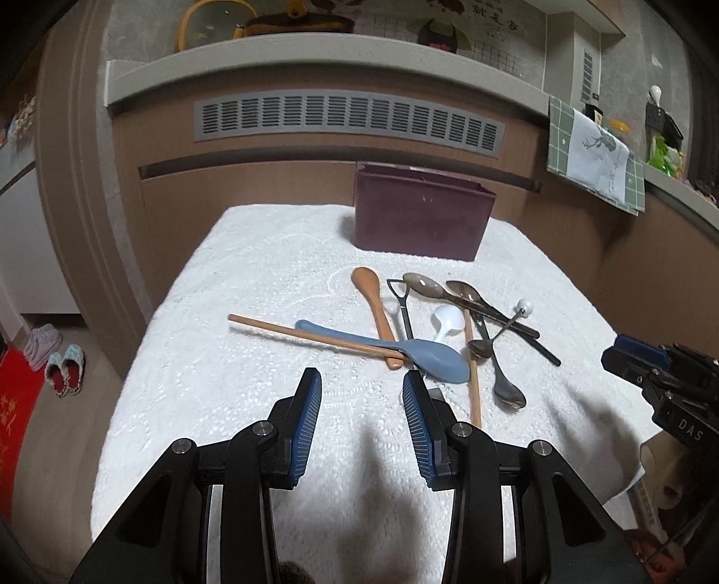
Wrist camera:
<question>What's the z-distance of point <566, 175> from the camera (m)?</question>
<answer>0.450 m</answer>
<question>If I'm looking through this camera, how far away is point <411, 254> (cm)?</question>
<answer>37.3 cm</answer>
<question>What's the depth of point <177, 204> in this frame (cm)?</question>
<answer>44.0 cm</answer>
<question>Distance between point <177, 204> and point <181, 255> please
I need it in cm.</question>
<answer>12.0 cm</answer>
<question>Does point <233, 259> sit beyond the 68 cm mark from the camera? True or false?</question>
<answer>false</answer>
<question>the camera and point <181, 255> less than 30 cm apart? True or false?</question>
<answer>false</answer>
